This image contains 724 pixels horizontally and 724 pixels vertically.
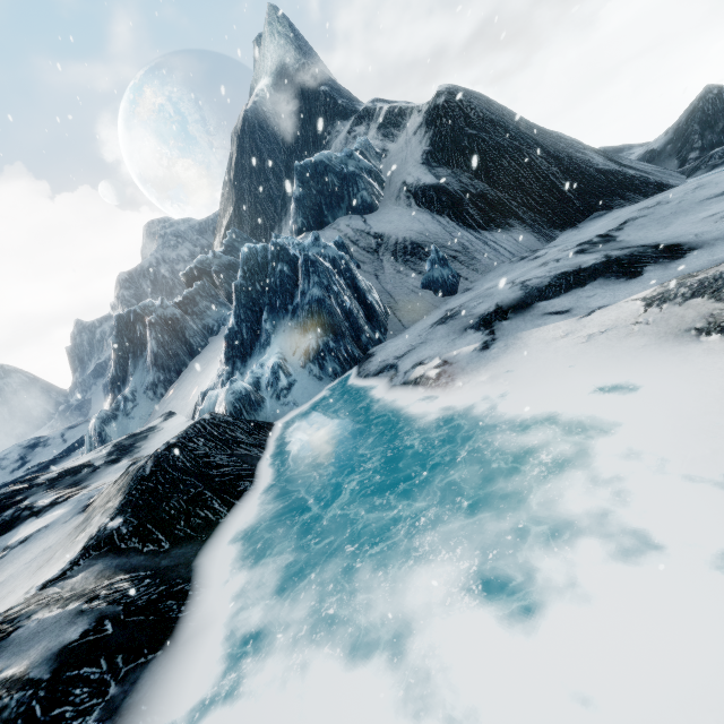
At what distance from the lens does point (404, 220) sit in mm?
18359

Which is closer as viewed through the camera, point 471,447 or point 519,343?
point 471,447

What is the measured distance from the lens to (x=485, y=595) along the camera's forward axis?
3.11 meters

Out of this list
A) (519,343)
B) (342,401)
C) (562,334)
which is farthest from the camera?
(342,401)

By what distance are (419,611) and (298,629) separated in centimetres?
130

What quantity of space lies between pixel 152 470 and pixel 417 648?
6.07m

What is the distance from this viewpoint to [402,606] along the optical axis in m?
3.37

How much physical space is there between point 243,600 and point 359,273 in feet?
44.6

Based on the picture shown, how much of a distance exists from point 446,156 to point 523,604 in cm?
2192

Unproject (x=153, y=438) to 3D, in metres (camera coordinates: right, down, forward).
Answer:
(-8.84, 3.23, 15.33)

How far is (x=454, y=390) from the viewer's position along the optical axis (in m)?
6.78

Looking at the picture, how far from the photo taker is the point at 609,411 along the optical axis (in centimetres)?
442

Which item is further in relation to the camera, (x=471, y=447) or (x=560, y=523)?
(x=471, y=447)

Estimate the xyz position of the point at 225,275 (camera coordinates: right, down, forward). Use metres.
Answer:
(-11.00, -6.98, 29.20)

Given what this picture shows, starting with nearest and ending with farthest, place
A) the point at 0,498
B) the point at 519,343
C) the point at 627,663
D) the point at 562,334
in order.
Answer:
the point at 627,663
the point at 562,334
the point at 519,343
the point at 0,498

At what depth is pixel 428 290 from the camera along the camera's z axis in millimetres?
15234

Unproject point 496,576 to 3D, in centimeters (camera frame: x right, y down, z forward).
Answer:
(120, 191, 323)

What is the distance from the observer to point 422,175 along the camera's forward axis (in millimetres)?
19703

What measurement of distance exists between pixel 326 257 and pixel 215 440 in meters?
9.88

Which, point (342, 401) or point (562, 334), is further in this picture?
point (342, 401)

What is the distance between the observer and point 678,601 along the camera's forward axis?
2.44 m

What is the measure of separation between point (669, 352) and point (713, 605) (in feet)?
11.4

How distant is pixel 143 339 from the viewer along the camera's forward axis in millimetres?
24172
